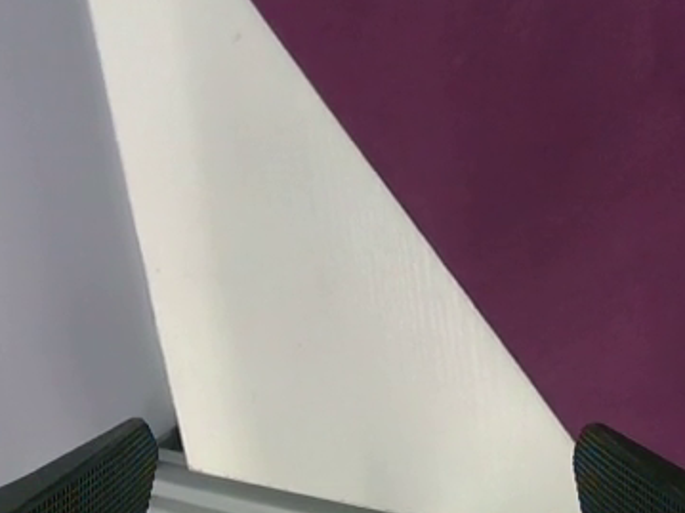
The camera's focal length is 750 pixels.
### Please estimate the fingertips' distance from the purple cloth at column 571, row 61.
5.5 inches

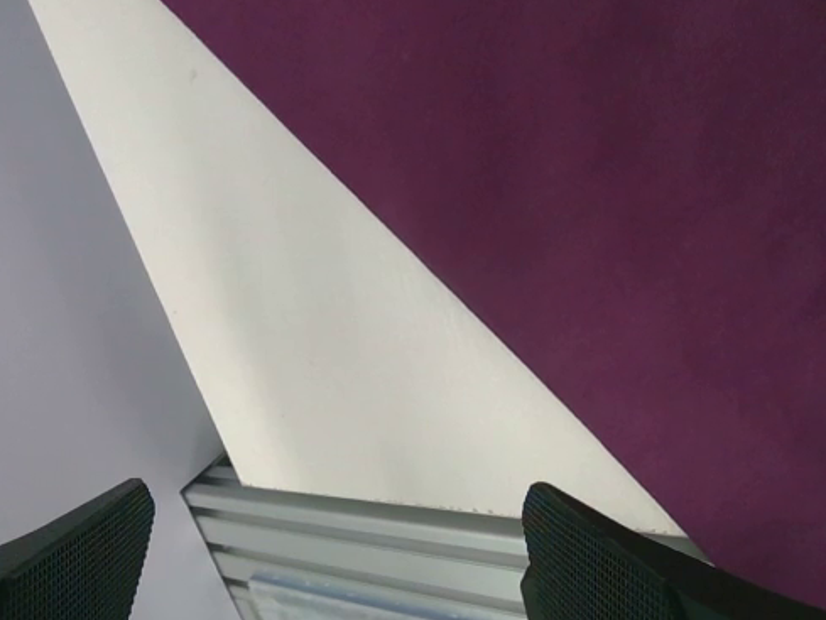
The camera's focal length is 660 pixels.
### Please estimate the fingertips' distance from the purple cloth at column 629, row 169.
4.9 inches

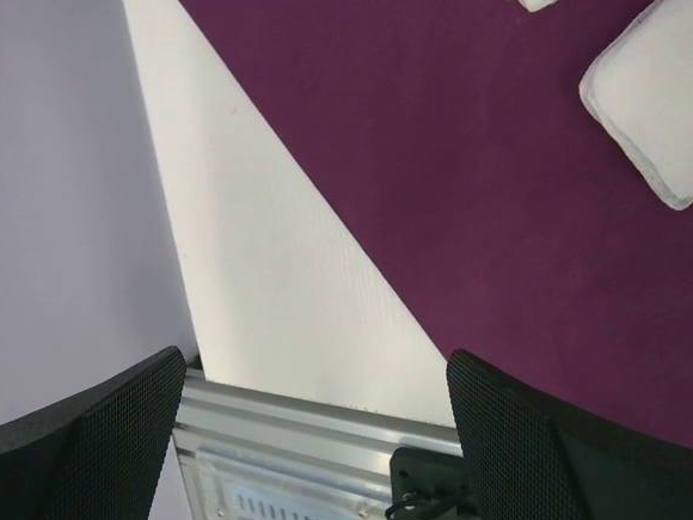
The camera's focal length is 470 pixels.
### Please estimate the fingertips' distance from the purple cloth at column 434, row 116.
5.7 inches

